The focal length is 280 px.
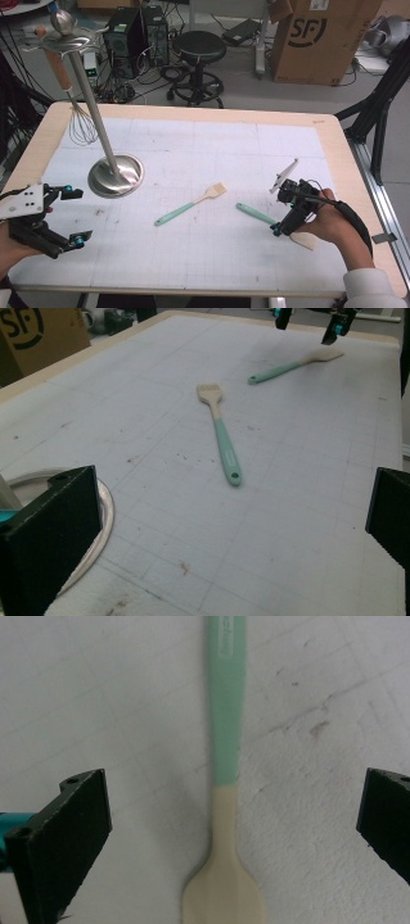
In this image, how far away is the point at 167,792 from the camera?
14.0cm

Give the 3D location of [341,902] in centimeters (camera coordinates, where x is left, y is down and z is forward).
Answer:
(-7.0, 6.8, 14.2)

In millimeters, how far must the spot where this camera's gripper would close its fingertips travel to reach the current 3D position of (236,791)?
29

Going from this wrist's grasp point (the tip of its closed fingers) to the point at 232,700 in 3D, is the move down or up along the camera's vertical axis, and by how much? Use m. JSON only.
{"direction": "up", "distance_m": 0.041}

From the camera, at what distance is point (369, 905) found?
0.468 feet

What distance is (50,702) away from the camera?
0.14m

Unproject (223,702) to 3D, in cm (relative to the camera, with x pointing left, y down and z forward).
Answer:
(-0.9, -3.3, 13.8)

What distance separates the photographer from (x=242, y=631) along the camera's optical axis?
13.6 centimetres

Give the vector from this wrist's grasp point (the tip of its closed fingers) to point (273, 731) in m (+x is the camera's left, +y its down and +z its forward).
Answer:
(-0.026, -0.025, 0.026)

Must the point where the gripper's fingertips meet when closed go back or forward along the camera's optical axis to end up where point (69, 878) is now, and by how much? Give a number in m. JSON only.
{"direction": "back", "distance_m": 0.043}

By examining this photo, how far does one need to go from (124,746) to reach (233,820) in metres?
0.07

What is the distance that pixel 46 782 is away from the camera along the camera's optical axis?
14.0 cm

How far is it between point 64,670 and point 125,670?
3.1cm

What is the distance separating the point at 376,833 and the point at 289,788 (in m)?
0.05

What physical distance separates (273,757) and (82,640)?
0.11 metres

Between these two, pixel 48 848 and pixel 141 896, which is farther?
pixel 141 896

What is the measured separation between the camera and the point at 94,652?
13.7 centimetres

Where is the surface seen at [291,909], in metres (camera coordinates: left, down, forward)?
(-0.044, 0.072, 0.143)

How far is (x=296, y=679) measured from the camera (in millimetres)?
137

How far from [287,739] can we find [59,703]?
0.12m

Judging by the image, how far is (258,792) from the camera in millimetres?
140

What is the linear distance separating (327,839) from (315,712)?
0.211ft

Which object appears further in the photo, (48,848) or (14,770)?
(14,770)

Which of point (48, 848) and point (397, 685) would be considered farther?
point (397, 685)

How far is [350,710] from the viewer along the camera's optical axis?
0.452 feet
